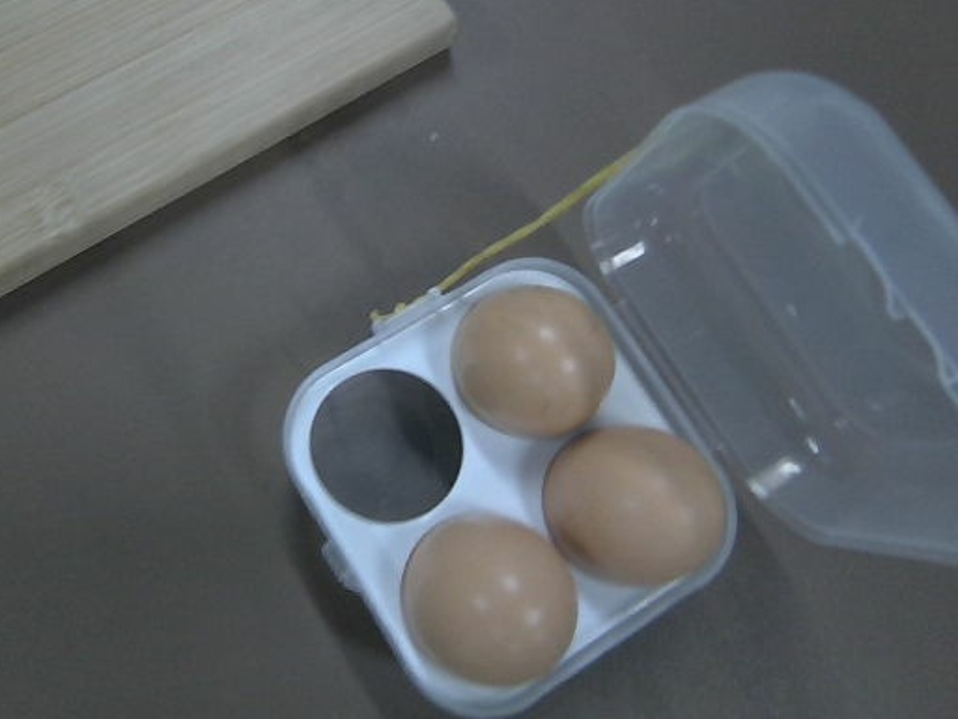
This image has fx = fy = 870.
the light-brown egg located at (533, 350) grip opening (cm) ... 4.2
